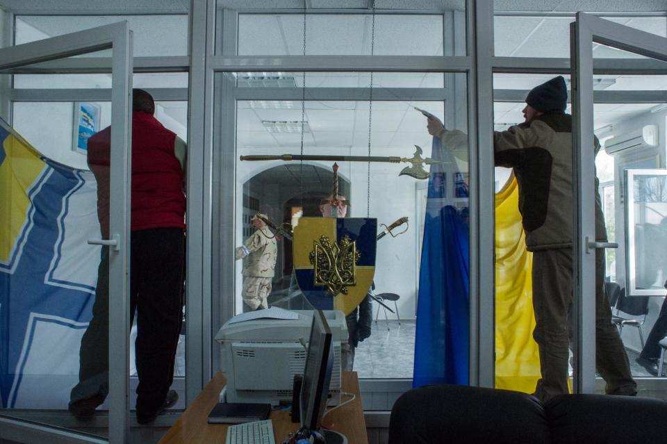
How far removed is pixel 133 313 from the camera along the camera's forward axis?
7.64ft

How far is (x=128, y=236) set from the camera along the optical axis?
1882mm

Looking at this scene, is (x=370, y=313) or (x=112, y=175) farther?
(x=370, y=313)

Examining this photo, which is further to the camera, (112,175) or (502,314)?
(502,314)

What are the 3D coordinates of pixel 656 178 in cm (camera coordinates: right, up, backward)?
(143, 19, -214)

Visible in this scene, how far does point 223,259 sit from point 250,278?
18 cm

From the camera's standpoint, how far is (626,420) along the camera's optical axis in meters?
1.10

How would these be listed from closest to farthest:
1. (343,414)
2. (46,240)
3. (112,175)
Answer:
(343,414)
(112,175)
(46,240)

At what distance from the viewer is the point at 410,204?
2.55 metres

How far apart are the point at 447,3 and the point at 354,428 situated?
213cm

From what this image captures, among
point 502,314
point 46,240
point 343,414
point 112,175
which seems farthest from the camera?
point 502,314

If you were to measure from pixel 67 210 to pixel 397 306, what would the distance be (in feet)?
5.37

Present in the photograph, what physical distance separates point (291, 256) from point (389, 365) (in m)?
0.79

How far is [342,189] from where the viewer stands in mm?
2566

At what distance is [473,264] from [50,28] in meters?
2.56

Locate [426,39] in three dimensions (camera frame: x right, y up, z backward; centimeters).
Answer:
(49, 95, -252)

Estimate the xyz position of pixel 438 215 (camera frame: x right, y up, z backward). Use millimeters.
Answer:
(546, 36, -2523)

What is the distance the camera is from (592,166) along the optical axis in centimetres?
179

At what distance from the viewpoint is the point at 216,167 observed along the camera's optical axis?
8.13 ft

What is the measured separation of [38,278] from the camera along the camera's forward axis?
7.18ft

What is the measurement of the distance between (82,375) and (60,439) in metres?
0.27

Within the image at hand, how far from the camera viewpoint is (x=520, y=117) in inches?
102

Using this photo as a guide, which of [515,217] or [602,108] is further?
[515,217]
